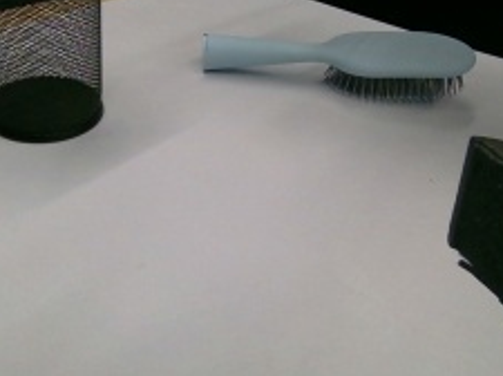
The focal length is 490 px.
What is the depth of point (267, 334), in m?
0.212
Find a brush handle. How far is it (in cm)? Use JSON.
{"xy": [233, 52], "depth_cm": 40.4}
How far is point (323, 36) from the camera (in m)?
0.517
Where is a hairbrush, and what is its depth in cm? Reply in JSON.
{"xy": [392, 66], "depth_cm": 38.0}
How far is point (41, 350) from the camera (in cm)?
19.6
